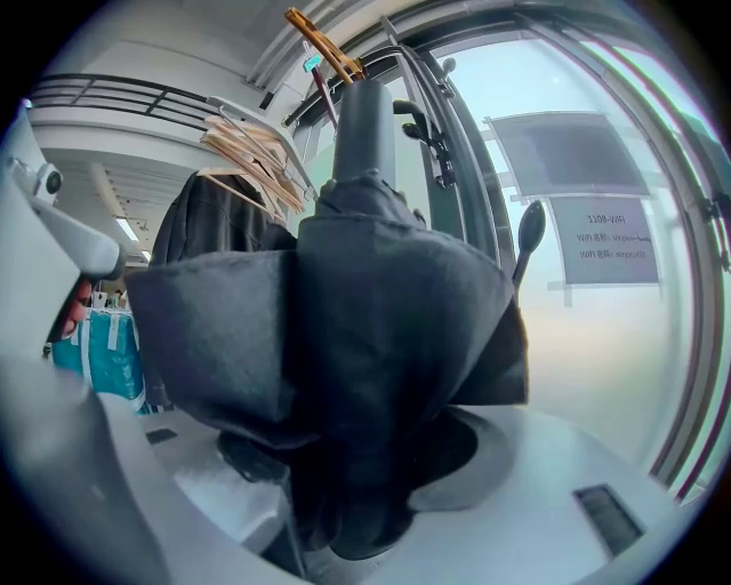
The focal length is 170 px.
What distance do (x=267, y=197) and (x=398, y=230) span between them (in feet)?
2.571

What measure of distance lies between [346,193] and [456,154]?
19.97 inches

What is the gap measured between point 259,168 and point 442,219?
1.688 feet

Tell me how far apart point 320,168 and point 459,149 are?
0.801 meters

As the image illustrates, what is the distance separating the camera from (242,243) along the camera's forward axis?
1.778 feet

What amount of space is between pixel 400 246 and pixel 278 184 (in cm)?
60.2

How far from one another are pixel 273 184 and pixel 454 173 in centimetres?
51.8

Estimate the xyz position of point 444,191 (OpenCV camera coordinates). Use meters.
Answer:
(0.189, -0.251, 0.356)

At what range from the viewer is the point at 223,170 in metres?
0.366

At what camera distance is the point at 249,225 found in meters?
0.567

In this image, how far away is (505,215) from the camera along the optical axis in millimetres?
320

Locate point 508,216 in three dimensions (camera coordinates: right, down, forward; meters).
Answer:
(0.341, -0.190, 0.322)

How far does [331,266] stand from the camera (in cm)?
6.1

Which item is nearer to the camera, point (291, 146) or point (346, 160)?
point (346, 160)

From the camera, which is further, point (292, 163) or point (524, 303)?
point (292, 163)

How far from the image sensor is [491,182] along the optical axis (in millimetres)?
333

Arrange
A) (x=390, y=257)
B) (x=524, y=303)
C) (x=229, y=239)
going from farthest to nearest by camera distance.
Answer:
1. (x=229, y=239)
2. (x=524, y=303)
3. (x=390, y=257)

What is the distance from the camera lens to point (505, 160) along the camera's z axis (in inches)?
12.29

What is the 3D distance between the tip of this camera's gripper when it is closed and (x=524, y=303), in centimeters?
40.8

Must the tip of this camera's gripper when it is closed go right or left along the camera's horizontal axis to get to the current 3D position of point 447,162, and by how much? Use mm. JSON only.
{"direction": "right", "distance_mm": 206}

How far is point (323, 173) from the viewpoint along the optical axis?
2.722 feet

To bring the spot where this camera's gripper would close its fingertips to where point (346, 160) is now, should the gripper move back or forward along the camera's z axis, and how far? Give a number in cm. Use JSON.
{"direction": "back", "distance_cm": 2.8}

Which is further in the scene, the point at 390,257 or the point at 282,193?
the point at 282,193

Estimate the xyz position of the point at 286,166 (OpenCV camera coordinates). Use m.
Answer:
(-0.224, -0.364, 0.392)

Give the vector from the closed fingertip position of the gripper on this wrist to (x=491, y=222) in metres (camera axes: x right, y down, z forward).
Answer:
(0.297, -0.223, 0.223)

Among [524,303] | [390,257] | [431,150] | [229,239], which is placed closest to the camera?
[390,257]

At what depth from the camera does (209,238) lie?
0.383 metres
